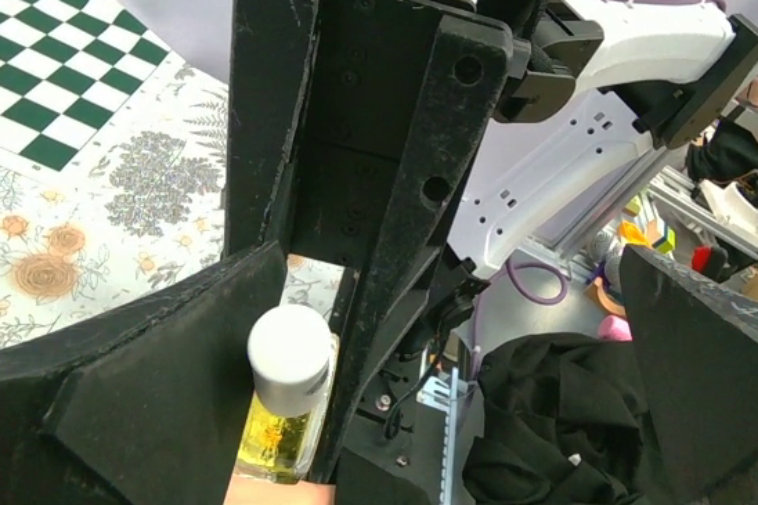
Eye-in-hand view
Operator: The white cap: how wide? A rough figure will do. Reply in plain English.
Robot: Just about 15 mm.
